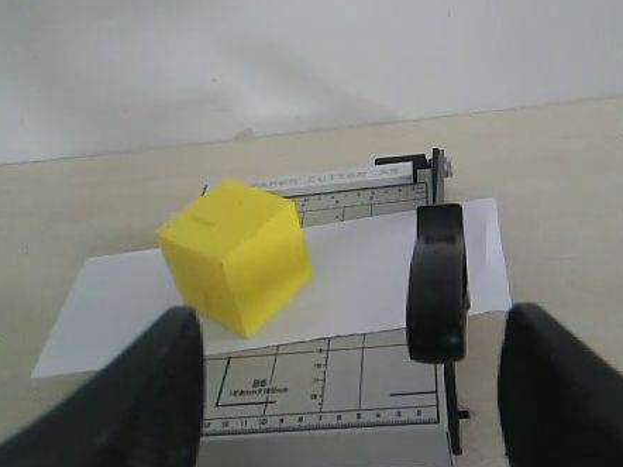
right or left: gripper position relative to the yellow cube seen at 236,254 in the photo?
Right.
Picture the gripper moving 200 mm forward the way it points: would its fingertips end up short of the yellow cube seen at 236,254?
Yep.
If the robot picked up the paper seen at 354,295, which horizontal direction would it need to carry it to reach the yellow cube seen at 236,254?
Left.
